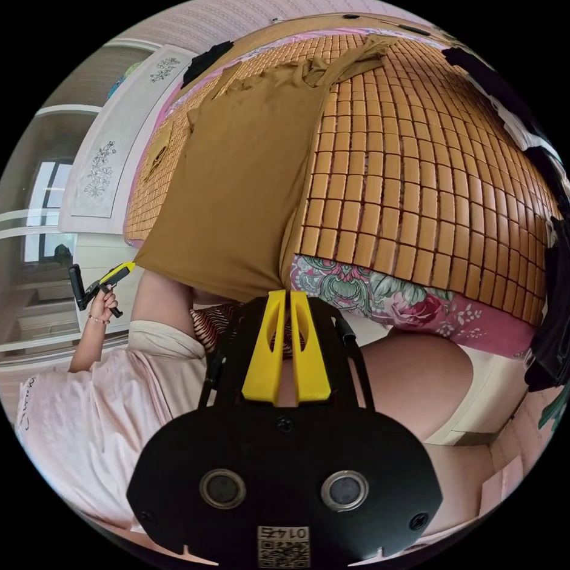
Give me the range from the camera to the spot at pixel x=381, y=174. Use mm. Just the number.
156
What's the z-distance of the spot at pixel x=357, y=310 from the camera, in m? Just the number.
0.201
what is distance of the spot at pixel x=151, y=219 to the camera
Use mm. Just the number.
446
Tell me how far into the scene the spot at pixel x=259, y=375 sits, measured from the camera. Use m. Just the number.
0.063
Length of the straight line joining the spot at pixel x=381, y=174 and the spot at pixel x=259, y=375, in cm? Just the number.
22.6
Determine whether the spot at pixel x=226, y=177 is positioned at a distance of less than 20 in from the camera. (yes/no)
yes
